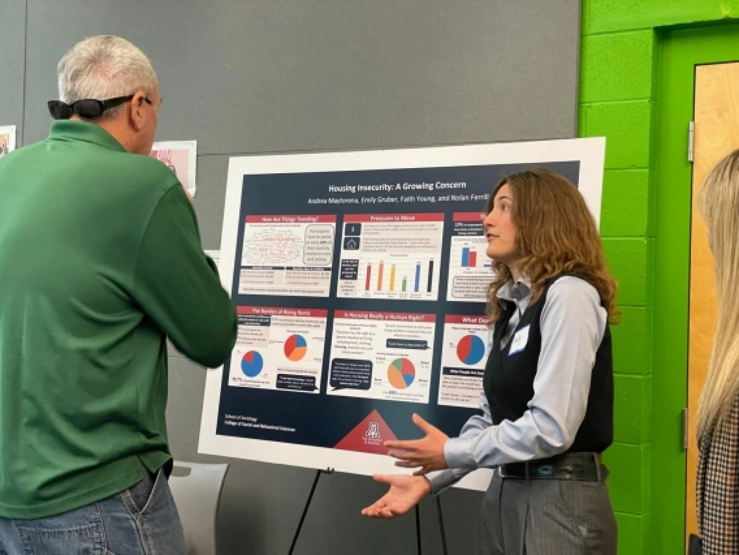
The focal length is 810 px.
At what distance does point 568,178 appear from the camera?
2166 millimetres

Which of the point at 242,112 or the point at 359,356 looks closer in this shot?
the point at 359,356

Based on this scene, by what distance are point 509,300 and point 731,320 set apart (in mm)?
795

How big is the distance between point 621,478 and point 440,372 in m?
0.76

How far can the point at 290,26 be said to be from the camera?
10.6ft

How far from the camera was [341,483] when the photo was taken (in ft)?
9.99

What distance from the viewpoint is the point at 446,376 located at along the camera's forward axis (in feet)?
7.34

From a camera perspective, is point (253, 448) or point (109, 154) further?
point (253, 448)

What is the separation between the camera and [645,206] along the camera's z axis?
253 centimetres

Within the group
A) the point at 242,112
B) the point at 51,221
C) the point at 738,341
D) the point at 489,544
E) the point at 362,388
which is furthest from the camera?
the point at 242,112

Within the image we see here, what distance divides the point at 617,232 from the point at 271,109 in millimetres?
1465

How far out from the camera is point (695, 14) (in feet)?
8.18

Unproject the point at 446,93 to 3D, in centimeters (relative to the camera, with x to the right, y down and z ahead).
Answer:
(28, -66, 292)

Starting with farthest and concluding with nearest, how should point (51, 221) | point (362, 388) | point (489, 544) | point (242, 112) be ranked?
point (242, 112) > point (362, 388) > point (489, 544) > point (51, 221)

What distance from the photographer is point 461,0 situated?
2902 millimetres

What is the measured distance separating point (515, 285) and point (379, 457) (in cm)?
65

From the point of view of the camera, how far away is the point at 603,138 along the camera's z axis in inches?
84.9

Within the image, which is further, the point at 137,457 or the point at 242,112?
the point at 242,112

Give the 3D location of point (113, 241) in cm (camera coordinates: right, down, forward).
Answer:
(-46, -7, 147)

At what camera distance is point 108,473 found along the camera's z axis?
145 centimetres

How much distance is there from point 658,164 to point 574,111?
0.32 metres

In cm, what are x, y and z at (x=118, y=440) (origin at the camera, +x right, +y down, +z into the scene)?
(-45, 29, 146)

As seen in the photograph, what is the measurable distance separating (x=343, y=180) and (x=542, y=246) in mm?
818
